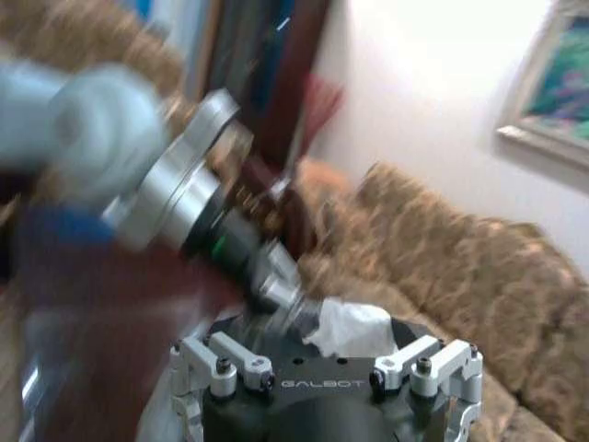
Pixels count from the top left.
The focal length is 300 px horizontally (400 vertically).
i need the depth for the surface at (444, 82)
Along the camera's viewing axis, the surface at (444, 82) is 216.9 centimeters out.

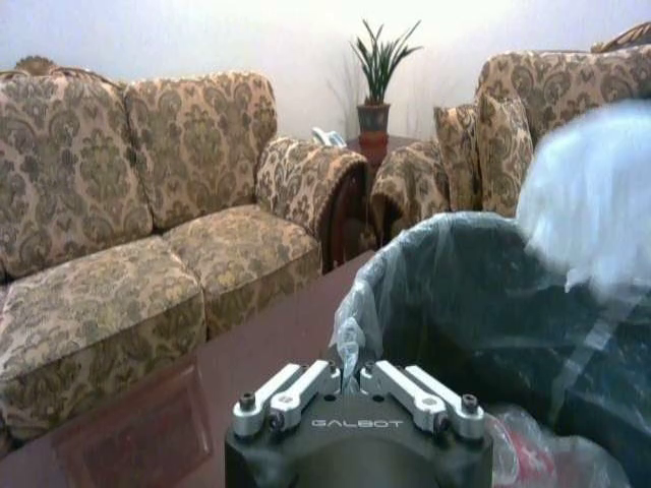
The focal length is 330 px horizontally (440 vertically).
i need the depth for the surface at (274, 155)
Along the camera's viewing axis, the surface at (274, 155) is 179.9 centimeters out.

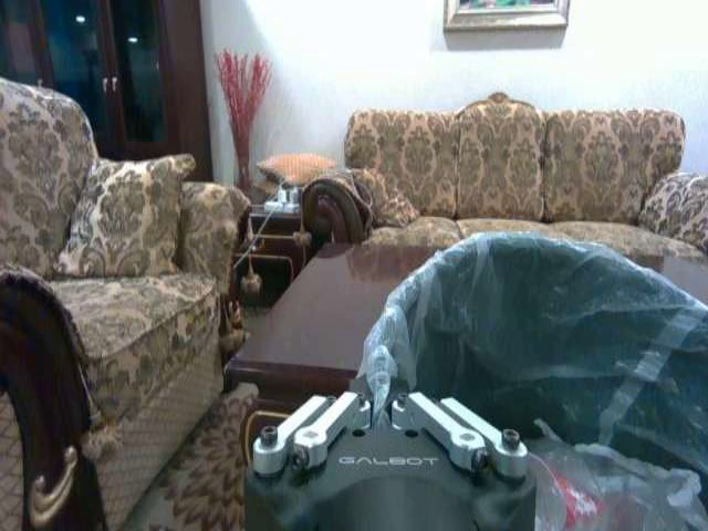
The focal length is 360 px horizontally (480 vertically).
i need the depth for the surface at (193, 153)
Along the camera's viewing axis, the surface at (193, 153) is 269.3 centimeters out.

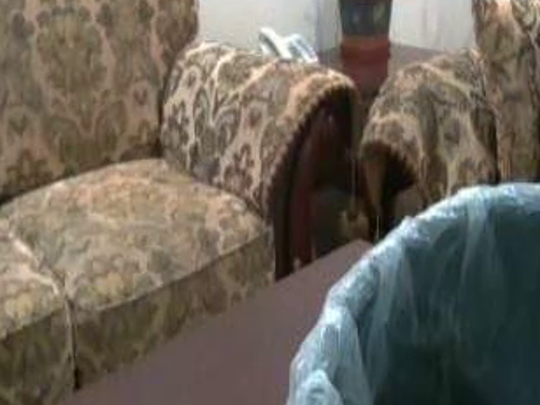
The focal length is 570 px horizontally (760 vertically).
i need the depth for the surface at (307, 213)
Along the camera's viewing axis, the surface at (307, 213) is 156.9 centimeters out.

